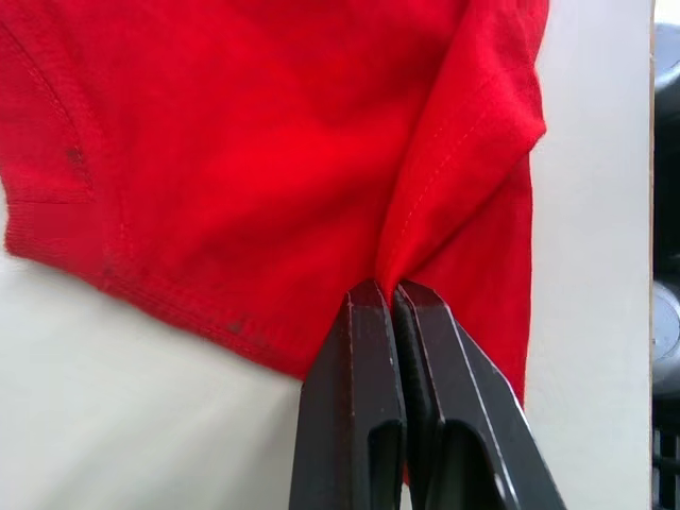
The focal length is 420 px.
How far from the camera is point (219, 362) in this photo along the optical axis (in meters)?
0.090

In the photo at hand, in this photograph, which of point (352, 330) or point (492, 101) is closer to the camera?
point (352, 330)

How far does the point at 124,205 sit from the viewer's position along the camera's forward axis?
0.086m

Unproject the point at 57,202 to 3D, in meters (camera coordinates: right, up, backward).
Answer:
(-0.057, 0.010, -0.083)

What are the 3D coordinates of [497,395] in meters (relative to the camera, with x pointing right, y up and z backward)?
(0.023, -0.021, -0.061)

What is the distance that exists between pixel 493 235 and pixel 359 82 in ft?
0.176

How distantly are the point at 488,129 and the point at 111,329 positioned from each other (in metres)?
0.096

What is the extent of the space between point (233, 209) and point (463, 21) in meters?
0.083

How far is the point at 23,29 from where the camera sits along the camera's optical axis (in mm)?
89

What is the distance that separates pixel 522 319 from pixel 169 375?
8.8 centimetres

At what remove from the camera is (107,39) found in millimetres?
93

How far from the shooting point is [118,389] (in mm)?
85

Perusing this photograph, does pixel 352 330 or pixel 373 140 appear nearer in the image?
pixel 352 330

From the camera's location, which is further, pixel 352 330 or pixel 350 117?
pixel 350 117

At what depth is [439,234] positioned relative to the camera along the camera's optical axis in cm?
9.6

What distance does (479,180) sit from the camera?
0.100m

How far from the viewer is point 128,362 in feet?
0.284

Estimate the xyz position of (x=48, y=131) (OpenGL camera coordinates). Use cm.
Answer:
(-6.1, 2.6, -8.6)

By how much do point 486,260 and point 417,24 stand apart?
6.7cm

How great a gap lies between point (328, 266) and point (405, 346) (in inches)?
1.33

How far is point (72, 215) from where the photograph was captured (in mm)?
84
